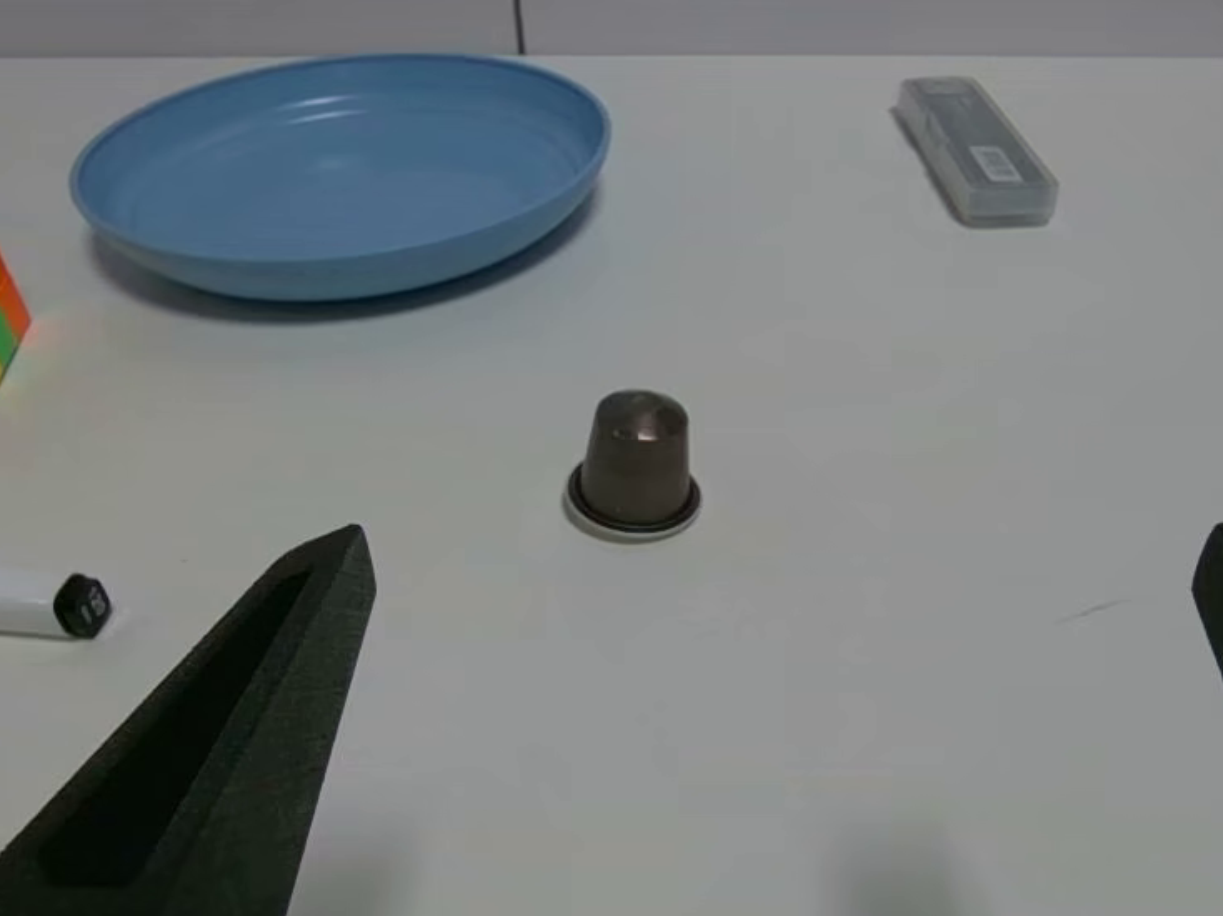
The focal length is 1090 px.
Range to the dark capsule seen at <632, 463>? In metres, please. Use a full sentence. The dark capsule seen at <632, 463> appears at a camera distance of 0.27 m.
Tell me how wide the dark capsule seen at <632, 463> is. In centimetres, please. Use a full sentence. Edge to edge, the dark capsule seen at <632, 463> spans 3 cm.
